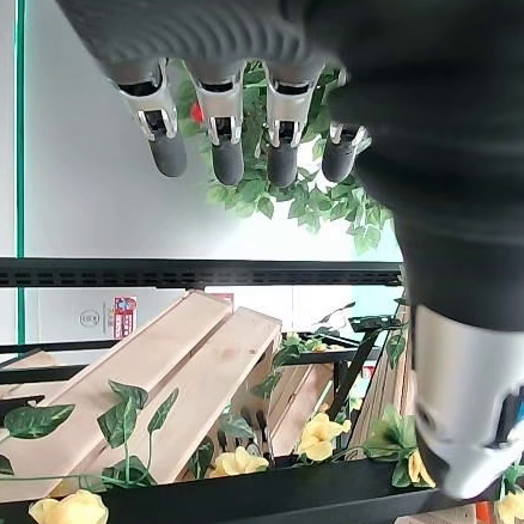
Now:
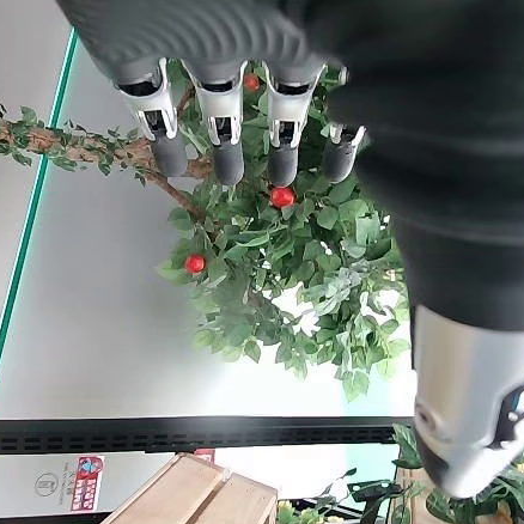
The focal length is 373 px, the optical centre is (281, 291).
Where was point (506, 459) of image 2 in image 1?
on the gripper
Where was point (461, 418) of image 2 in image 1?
on the gripper
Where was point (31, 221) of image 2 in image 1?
[23, 58]
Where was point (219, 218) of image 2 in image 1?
hidden
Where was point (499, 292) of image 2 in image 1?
on the gripper
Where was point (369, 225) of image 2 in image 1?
hidden
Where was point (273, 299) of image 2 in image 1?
hidden
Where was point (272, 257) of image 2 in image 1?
hidden
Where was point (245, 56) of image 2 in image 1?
on the gripper
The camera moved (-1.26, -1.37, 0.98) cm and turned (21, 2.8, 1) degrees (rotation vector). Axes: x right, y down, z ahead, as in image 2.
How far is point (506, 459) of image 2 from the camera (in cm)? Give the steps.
In image 1: it moves with the camera, so can't triangulate
Depth ≈ 7.8 cm
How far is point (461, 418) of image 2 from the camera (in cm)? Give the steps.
In image 1: it moves with the camera, so can't triangulate
Depth ≈ 7.5 cm
